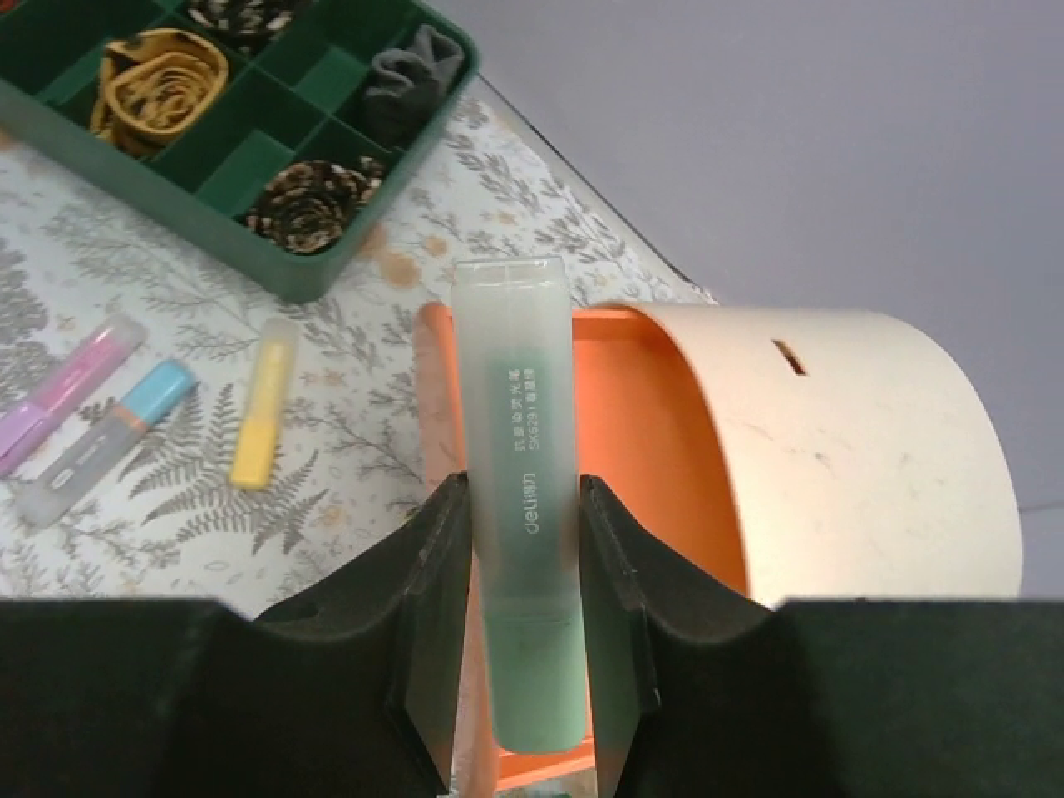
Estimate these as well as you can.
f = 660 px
If you listed the objects in the order a Hebrew reader scans a line, which comes last, the green highlighter at (511, 306) or the pink highlighter at (112, 341)?
The pink highlighter

Claim one: the blue cap at (153, 398) sits left of the green highlighter at (511, 306). Claim two: the blue cap at (153, 398) sits right of the green highlighter at (511, 306). Which claim is true, the first claim or the second claim?
The first claim

If a photographer sorted just the green highlighter at (511, 306) and the pink highlighter at (112, 341) into near and far layers, would the green highlighter at (511, 306) go in the foreground or the background?
The foreground

A list sorted from nearest to farthest from the camera puts the pink highlighter at (112, 341) before the green highlighter at (511, 306). Is that order correct or wrong?
Wrong

If this photo were rotated 90 degrees counterclockwise, would the pink highlighter at (112, 341) end up nearer the bottom or top?
Bottom

